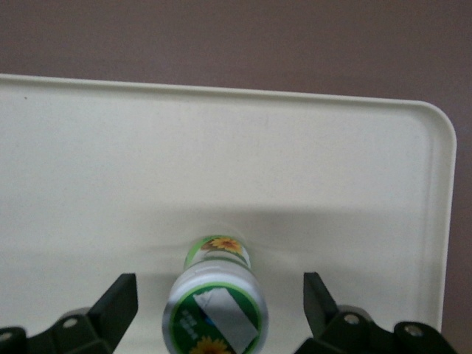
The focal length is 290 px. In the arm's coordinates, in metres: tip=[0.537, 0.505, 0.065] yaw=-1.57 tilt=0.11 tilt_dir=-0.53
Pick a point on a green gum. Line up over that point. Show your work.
Green gum: pixel (215, 302)
Spot straight below the gripper: (221, 275)
Offset right in the image ≈ -0.003 m
Offset up in the image ≈ -0.009 m
Image right, in the arm's axes = (cos(yaw), sin(yaw)) = (cos(-1.57), sin(-1.57)) = (0.001, -1.000)
Image up, in the arm's axes = (-sin(yaw), cos(yaw)) = (1.000, 0.001)
Move = offset right × image right + offset up × image up = -0.003 × (0.001, -1.000) + (-0.009) × (1.000, 0.001) = (-0.009, 0.003) m
Target = tip + move = (0.537, 0.505) + (-0.009, 0.003) = (0.528, 0.508) m
Distance to move = √((-0.009)² + 0.003²) = 0.009 m
Lined up to begin with (within 0.02 m)? 0.009 < 0.02, so yes
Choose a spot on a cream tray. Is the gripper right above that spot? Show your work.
Cream tray: pixel (111, 147)
Spot straight below the gripper: (221, 275)
Offset right in the image ≈ -0.083 m
Offset up in the image ≈ 0.076 m
Image right, in the arm's axes = (cos(yaw), sin(yaw)) = (cos(-1.57), sin(-1.57)) = (0.001, -1.000)
Image up, in the arm's axes = (-sin(yaw), cos(yaw)) = (1.000, 0.001)
Move = offset right × image right + offset up × image up = -0.083 × (0.001, -1.000) + 0.076 × (1.000, 0.001) = (0.076, 0.083) m
Target = tip + move = (0.537, 0.505) + (0.076, 0.083) = (0.613, 0.588) m
Distance to move = √(0.076² + 0.083²) = 0.113 m
Lined up (within 0.02 m)? 0.113 ≥ 0.02, so no
